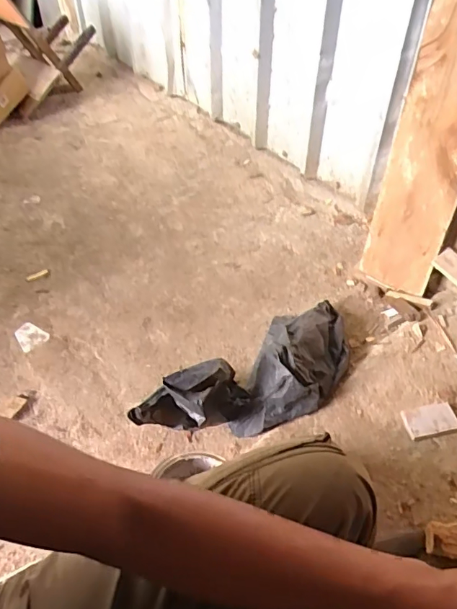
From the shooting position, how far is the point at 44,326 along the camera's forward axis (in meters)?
1.191

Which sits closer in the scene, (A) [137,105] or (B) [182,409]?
(B) [182,409]

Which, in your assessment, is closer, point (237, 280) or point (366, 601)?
point (366, 601)

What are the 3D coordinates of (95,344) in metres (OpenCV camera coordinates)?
(-0.310, 0.093, 1.133)

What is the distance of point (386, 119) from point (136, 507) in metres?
1.215

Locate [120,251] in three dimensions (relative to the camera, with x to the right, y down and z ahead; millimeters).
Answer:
(-299, -145, 1359)

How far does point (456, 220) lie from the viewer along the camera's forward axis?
1131 millimetres

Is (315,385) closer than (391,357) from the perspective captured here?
Yes

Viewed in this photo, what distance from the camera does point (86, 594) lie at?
419 millimetres

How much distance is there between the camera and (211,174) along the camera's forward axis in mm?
1702

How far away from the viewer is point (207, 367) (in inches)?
34.44

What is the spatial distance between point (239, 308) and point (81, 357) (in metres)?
0.395

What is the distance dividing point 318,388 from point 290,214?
70.6 centimetres

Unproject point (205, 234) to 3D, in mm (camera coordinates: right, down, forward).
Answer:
(-66, -202, 1418)

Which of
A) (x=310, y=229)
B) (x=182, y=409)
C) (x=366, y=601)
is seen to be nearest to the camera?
(x=366, y=601)

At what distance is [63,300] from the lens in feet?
4.083

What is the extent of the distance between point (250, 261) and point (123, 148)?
0.772 meters

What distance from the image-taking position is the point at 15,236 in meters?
1.446

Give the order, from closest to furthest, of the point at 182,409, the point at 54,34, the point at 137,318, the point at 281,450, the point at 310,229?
the point at 281,450 < the point at 182,409 < the point at 137,318 < the point at 310,229 < the point at 54,34

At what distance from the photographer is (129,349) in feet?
3.696

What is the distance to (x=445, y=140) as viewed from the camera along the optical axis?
1.033 m

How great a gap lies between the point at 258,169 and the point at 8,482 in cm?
152.1

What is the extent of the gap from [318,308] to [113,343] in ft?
1.602
